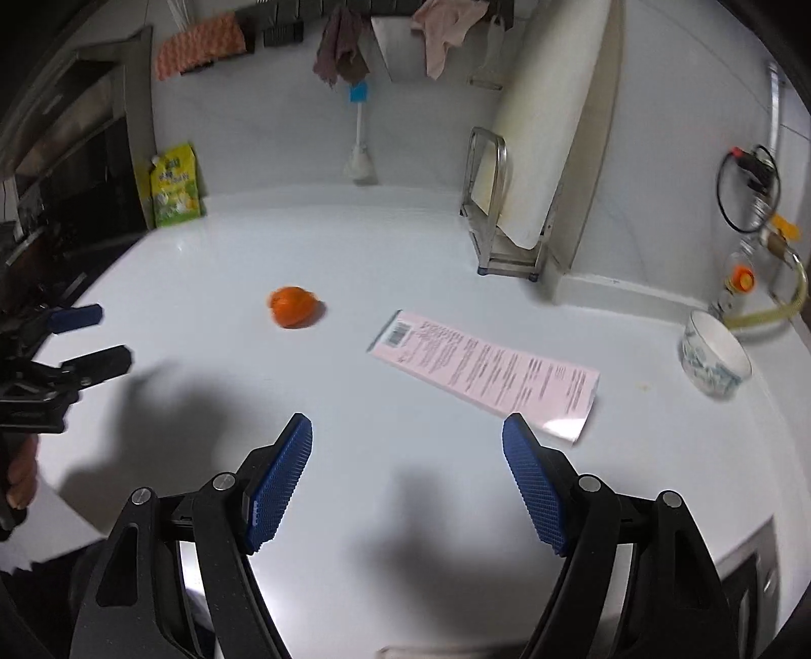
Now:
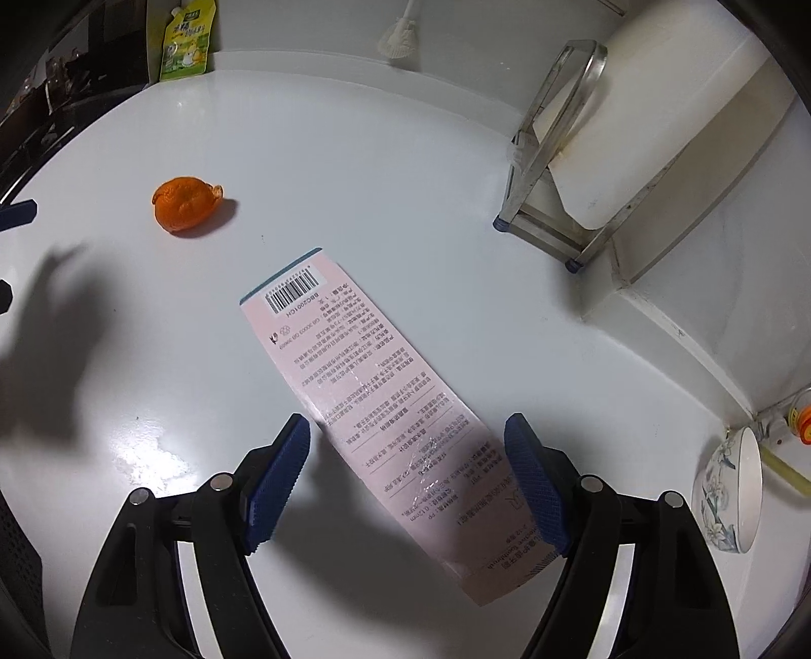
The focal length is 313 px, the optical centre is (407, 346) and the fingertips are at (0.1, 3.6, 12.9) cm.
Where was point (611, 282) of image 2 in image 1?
[558, 273]
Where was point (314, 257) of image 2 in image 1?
[400, 315]
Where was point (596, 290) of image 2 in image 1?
[552, 283]
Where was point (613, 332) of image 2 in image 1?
[575, 302]
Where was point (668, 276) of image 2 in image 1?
[588, 251]
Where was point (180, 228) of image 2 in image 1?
[294, 322]
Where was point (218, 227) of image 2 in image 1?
[320, 317]
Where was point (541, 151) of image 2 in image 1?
[490, 218]
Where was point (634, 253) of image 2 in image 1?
[564, 249]
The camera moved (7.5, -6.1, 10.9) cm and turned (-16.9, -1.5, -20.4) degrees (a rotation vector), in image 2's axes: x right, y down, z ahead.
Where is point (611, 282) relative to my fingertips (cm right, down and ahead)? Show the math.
In image 1: (558, 273)
Lens distortion: too large to triangulate
Depth by eye ~ 18.1 cm
Right of the camera ~ 14.2 cm
Down from the camera ~ -4.5 cm
From the fingertips = (right, down, depth) - fingertips = (14.2, -4.5, 18.1) - (0.1, 3.6, 12.9) = (14.1, -8.1, 5.2) cm
If I closed now, would that point be between the fingertips? no
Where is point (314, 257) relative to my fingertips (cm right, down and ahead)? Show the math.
In image 1: (400, 315)
Lens distortion: small
Without the rotation = (400, 315) rotated by (16.9, 1.5, 20.4) degrees = (437, 219)
Disparity in x = 437 - 314 = 123 px
Pixels from centre = 437 - 407 = 30 px
Depth = (focal length * move right - pixels from centre * move ahead) / disparity = (313 * 7.5 - 30 * 10.9) / 123 = (2347.5 - 327) / 123 = 2020.5 / 123 = 16.4 cm
Right of the camera ~ -5.2 cm
Down from the camera ~ -4.9 cm
From the fingertips = (right, down, depth) - fingertips = (-5.2, -4.9, 16.4) - (0.1, 3.6, 12.9) = (-5.3, -8.5, 3.5) cm
If I closed now, would that point be between the fingertips? no
